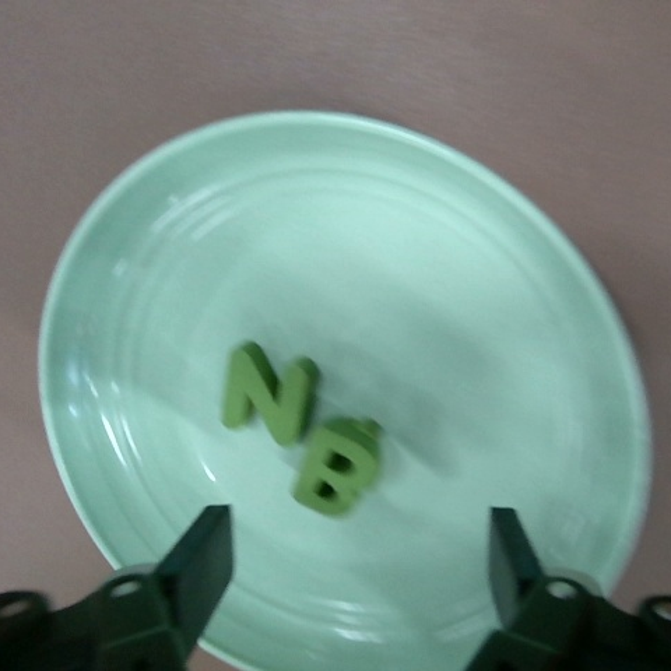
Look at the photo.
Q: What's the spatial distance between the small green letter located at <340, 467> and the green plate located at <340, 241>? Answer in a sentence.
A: The vector from the small green letter located at <340, 467> to the green plate located at <340, 241> has a length of 7.4 centimeters.
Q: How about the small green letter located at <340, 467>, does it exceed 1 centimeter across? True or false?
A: true
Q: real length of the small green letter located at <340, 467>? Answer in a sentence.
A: The object referred to as the small green letter located at <340, 467> is roughly 3.3 centimeters long.
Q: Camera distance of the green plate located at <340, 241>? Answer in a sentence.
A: The green plate located at <340, 241> has a depth from the camera of 17.5 centimeters.
